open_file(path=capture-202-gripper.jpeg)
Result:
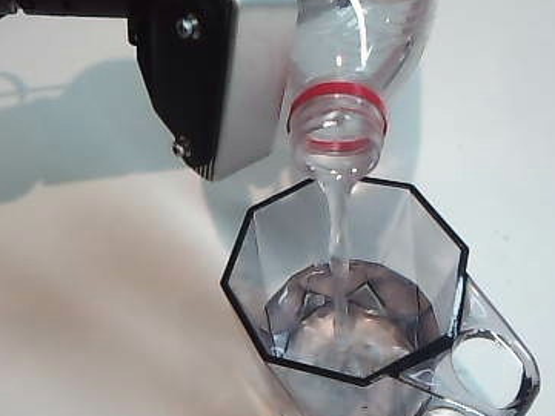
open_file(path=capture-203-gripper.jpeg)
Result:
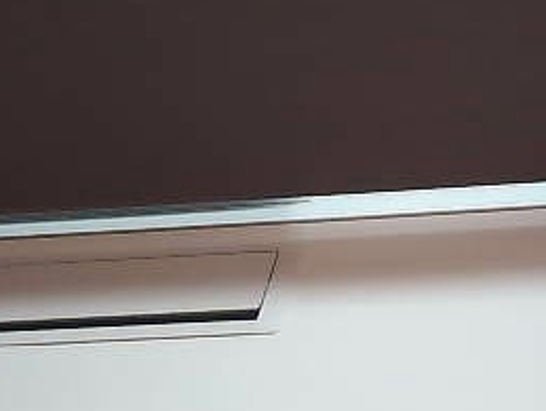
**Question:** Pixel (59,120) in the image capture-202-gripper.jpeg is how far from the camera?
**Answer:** approx. 16.8 inches

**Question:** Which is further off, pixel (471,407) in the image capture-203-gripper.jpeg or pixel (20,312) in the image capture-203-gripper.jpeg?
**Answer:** pixel (20,312) in the image capture-203-gripper.jpeg

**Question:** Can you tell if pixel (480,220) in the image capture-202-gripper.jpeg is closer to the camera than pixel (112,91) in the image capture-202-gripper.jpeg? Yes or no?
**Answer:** yes

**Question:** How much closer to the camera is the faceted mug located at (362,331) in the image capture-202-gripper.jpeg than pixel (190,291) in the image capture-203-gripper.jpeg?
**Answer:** 9.8 inches

